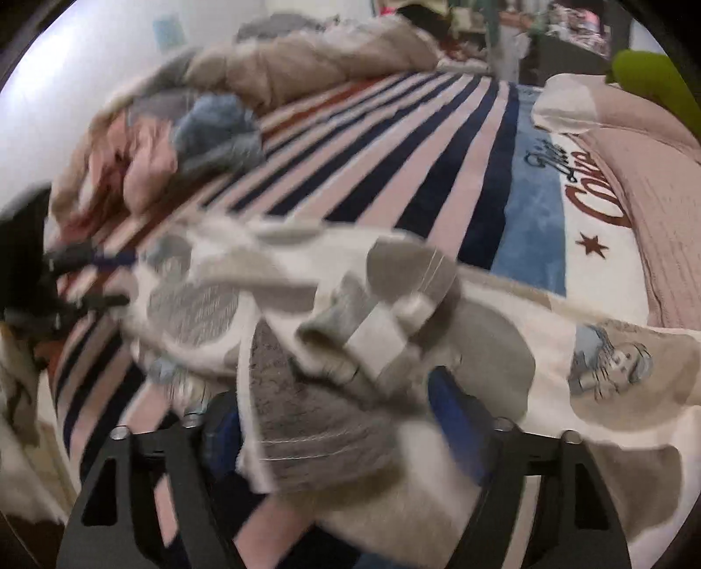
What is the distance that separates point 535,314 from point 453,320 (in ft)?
0.184

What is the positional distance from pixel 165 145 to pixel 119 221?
19.6 centimetres

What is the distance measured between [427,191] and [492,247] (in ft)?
0.309

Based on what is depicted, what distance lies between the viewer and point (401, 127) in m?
0.374

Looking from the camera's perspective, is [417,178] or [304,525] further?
[417,178]

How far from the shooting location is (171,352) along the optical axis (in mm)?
157

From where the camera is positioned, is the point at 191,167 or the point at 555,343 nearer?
the point at 555,343

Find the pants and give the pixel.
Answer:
[351, 342]

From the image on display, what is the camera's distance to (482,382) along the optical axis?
122 millimetres

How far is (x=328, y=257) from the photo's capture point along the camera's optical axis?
0.574 feet

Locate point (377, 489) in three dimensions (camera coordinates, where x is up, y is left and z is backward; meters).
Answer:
(-0.092, -0.016, -0.104)

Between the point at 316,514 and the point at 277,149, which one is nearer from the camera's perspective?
the point at 316,514

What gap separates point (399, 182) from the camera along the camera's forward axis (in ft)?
0.883

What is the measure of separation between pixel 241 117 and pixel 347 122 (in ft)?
0.633

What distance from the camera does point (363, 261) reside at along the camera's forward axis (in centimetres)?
16.0

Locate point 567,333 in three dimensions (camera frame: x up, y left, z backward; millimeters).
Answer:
(-22, -136, -121)

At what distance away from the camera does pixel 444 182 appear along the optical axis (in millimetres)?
258

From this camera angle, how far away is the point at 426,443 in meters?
0.109
